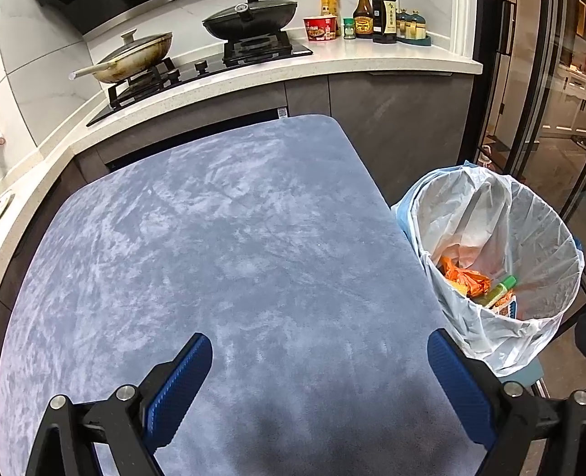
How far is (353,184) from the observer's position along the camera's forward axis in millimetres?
346

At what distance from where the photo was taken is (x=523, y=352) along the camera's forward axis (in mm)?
196

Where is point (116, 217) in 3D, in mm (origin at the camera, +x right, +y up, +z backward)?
(-297, 37, -400)

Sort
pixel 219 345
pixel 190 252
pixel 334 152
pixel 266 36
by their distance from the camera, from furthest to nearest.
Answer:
pixel 266 36 → pixel 334 152 → pixel 190 252 → pixel 219 345

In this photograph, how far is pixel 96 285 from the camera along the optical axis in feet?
1.003

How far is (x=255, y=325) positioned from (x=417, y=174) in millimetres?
924

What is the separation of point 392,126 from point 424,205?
1.875 ft

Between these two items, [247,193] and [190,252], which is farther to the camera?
[247,193]

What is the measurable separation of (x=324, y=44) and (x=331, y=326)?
95.3cm

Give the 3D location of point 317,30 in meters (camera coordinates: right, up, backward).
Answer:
(0.070, 0.789, -0.844)

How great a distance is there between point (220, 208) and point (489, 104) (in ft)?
3.219

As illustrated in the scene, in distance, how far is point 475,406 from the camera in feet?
0.197

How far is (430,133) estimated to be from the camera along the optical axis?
0.822 metres

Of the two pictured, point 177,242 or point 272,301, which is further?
point 177,242

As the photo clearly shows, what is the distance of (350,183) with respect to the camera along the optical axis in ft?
1.143

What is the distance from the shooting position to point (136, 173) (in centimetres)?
49.1

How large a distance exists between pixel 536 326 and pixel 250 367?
10.32 inches

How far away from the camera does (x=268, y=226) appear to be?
31.7 centimetres

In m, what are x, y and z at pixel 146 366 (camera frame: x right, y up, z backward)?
(-0.144, -0.120, -0.222)

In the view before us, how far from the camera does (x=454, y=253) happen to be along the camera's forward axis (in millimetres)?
436

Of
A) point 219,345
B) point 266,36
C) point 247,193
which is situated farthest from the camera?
point 266,36

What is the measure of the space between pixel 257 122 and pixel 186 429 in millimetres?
733

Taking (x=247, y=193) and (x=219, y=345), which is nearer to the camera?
(x=219, y=345)
